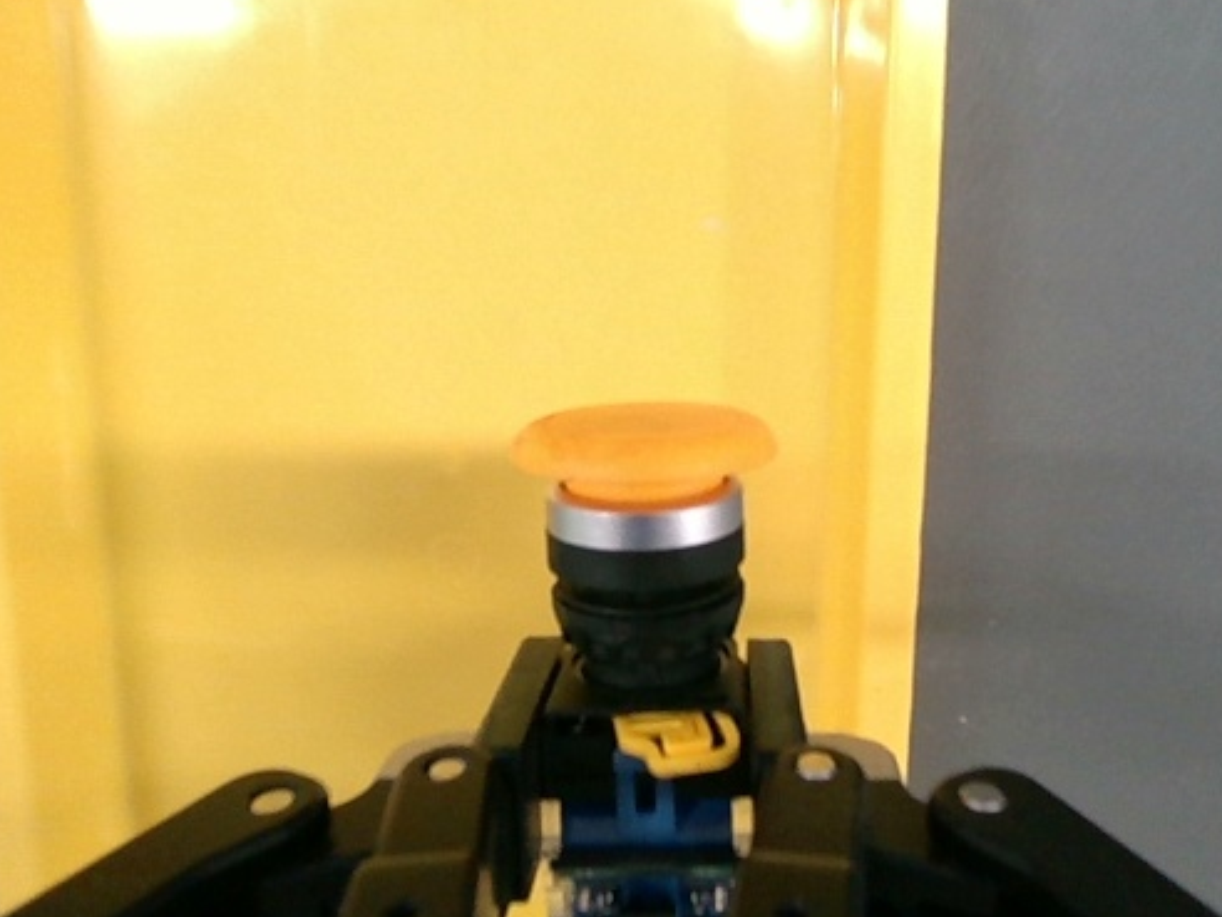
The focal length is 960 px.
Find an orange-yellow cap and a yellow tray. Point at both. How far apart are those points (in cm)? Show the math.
Orange-yellow cap: at (627, 453), depth ≈ 13.7 cm
Yellow tray: at (346, 142), depth ≈ 27.1 cm
Gap across the image ≈ 11.7 cm
Depth gap = 27.1 − 13.7 = 13.4 cm
Straight-line distance = √(gap across the image² + depth gap²) = √(11.7² + 13.4²) = 17.8 cm
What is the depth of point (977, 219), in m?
0.271
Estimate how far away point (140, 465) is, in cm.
28.8
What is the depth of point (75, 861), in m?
0.293
